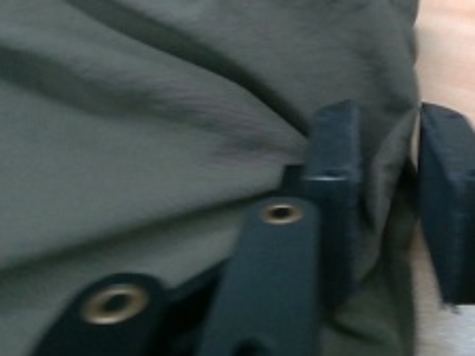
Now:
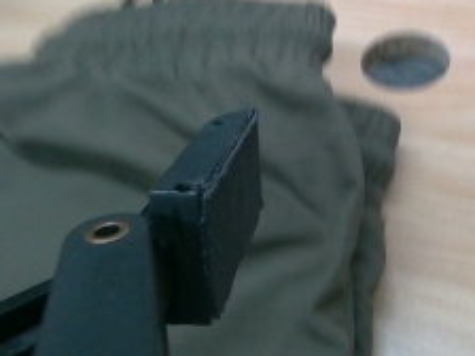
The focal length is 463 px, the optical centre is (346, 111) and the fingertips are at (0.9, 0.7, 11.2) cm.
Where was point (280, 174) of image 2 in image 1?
[251, 82]
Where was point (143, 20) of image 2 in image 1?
out of view
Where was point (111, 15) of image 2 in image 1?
out of view
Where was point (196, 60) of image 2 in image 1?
out of view
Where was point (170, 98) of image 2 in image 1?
out of view
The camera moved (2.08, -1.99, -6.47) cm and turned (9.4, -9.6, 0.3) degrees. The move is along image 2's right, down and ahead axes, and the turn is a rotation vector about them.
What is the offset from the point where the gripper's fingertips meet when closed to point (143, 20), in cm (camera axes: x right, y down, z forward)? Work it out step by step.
Same point in image 1: out of view, so can't triangulate
Estimated depth ≈ 23.5 cm
Right of the camera = (x − centre x) × depth / focal length = (143 − 346) × 23.5 / 463 = -10.3 cm
Down from the camera = (y − centre y) × depth / focal length = (20 − 111) × 23.5 / 463 = -4.6 cm
Offset = (right, down, depth) − fingertips = (-10.3, -4.6, 23.5) − (0.9, 0.7, 11.2) = (-11.2, -5.3, 12.3) cm
Between the fingers? no
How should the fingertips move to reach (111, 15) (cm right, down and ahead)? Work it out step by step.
Same point in image 1: out of view, so can't triangulate
Estimated depth ≈ 24.0 cm
Right of the camera = (x − centre x) × depth / focal length = (111 − 346) × 24.0 / 463 = -12.2 cm
Down from the camera = (y − centre y) × depth / focal length = (15 − 111) × 24.0 / 463 = -5.0 cm
Offset = (right, down, depth) − fingertips = (-12.2, -5.0, 24.0) − (0.9, 0.7, 11.2) = (-13.1, -5.7, 12.8) cm
Between the fingers? no
